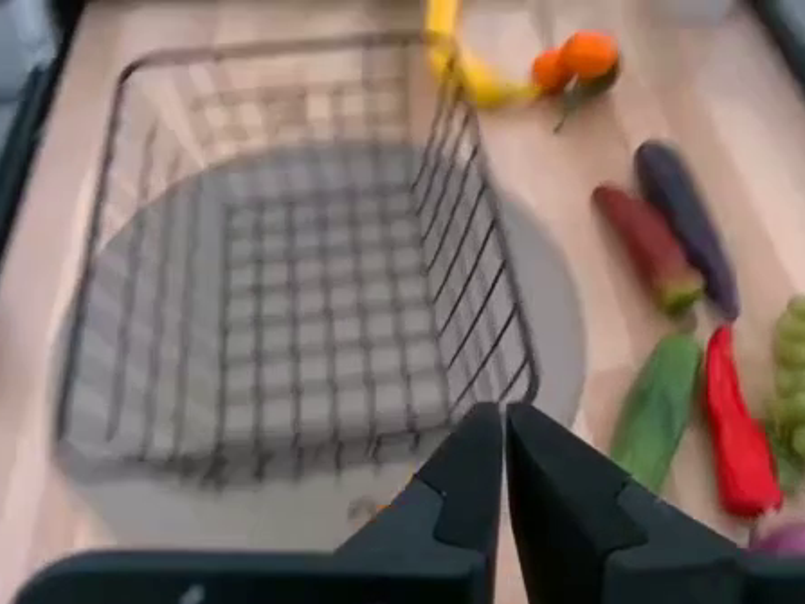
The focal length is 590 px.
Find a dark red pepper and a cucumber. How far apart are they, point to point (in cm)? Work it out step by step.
Dark red pepper: at (746, 476), depth: about 35.3 cm
Cucumber: at (658, 406), depth: about 36.8 cm
Difference in the image plane: about 6.4 cm
Depth difference = 36.8 - 35.3 = 1.5 cm
Distance = sqrt(difference in the image plane^2 + depth difference^2) = sqrt(6.4^2 + 1.5^2) = 6.6 cm
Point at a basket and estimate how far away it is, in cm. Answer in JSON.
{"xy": [298, 327], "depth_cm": 42.4}
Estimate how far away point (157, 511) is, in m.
0.361
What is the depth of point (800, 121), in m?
0.547
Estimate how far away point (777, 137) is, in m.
0.535
